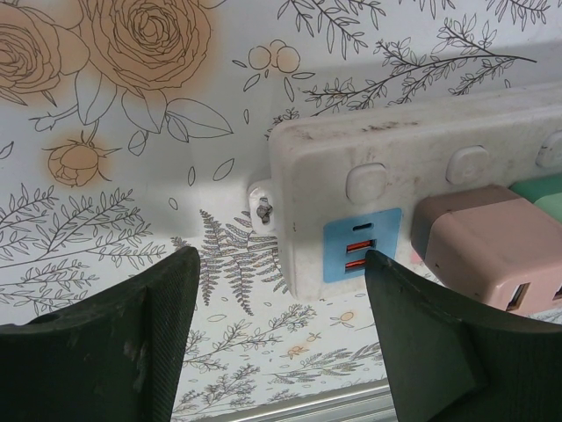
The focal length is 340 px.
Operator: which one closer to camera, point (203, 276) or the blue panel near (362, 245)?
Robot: The blue panel near (362, 245).
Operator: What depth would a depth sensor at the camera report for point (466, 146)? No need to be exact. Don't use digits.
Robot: Thirteen centimetres.
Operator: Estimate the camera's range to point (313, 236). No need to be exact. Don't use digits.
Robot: Fourteen centimetres.
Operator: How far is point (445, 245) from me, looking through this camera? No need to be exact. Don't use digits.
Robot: Twelve centimetres.
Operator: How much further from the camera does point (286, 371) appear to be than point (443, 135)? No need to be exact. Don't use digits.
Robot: Twelve centimetres.
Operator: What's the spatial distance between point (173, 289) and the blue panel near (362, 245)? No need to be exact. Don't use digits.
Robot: Eight centimetres.
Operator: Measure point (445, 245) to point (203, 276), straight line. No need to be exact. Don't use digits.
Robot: Eleven centimetres.
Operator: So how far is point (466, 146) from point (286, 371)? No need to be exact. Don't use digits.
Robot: Nineteen centimetres.
